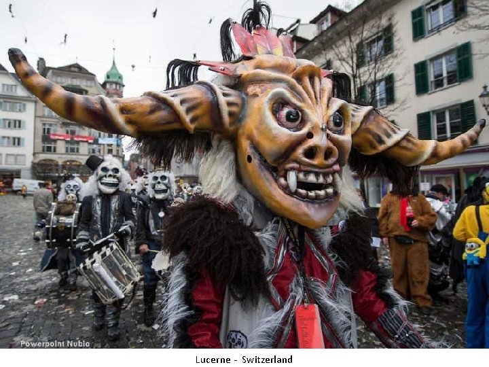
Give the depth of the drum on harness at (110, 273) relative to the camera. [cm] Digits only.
227.9
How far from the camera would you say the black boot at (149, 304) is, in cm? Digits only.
268.4
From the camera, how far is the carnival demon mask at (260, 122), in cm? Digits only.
109.5
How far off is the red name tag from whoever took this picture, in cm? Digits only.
108.7
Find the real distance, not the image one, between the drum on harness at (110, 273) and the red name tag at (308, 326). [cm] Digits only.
159.8
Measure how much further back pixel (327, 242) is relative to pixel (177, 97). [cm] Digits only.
18.2
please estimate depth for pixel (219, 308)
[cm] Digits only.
110.7
